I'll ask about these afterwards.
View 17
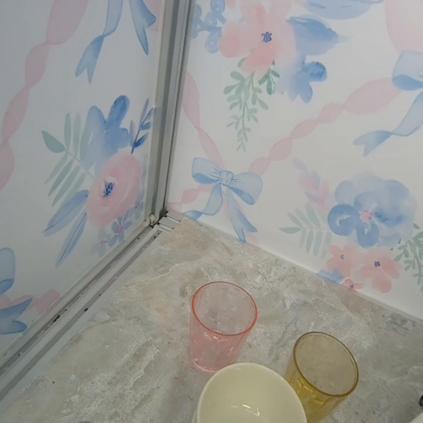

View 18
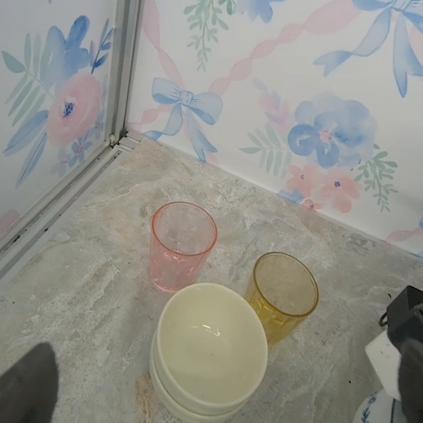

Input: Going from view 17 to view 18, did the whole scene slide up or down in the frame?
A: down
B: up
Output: B: up
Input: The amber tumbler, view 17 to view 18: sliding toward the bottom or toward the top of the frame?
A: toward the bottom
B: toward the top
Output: B: toward the top
